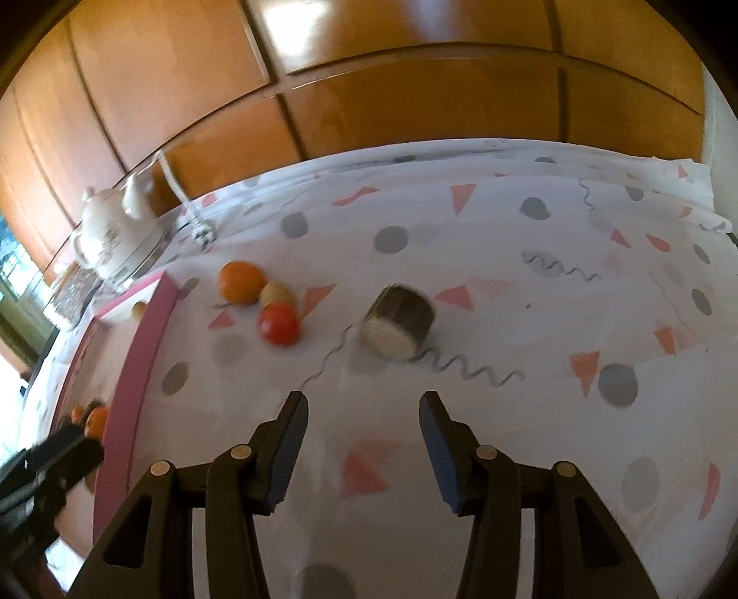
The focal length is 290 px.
I'd like to know the width of the stubby cylinder at (399, 325).
3.4 centimetres

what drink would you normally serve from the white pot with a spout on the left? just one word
tea

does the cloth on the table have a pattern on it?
yes, the cloth is printed with shapes and squiggles.

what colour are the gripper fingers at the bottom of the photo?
the gripper fingers are black.

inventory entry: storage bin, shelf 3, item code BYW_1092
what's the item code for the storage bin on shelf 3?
the item code is BYW_1092.

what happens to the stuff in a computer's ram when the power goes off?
it's normally lost, since ram only holds data while it has power.

